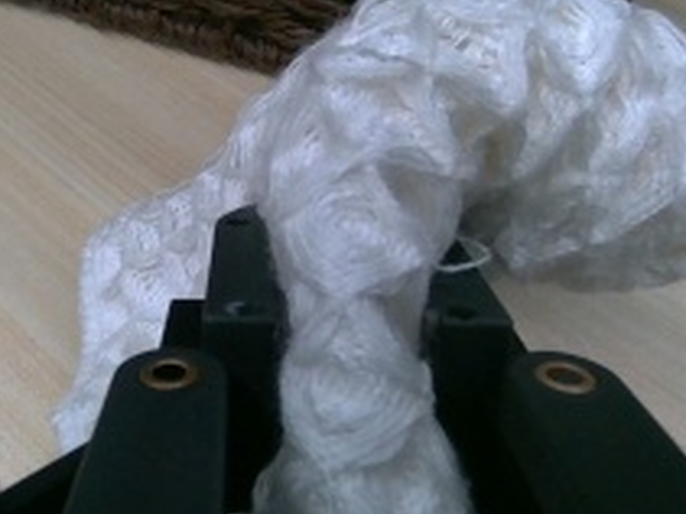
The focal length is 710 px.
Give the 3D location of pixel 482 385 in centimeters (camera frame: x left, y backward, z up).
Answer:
(-1.5, -8.1, -1.4)

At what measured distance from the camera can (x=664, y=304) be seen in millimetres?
165

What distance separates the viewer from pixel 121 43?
0.621 feet

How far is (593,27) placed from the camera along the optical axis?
87 mm

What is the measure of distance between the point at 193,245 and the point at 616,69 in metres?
0.068

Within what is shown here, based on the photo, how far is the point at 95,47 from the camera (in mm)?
188

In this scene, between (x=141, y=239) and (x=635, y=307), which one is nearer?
(x=141, y=239)

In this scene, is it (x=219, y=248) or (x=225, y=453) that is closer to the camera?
(x=225, y=453)

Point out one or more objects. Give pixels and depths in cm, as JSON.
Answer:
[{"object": "white waffle cloth", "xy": [512, 125], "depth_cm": 8.7}]

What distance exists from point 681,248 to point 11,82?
16.3 centimetres

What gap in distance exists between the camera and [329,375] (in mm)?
77

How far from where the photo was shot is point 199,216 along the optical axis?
11.9 cm

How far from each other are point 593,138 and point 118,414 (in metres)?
0.063

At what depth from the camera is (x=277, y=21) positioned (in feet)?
0.587

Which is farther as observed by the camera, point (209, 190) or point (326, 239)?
point (209, 190)

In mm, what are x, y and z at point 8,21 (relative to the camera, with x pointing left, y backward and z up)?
(97, -190, 68)

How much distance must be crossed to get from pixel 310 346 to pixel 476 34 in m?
0.042

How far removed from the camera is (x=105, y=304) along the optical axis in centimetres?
11.9
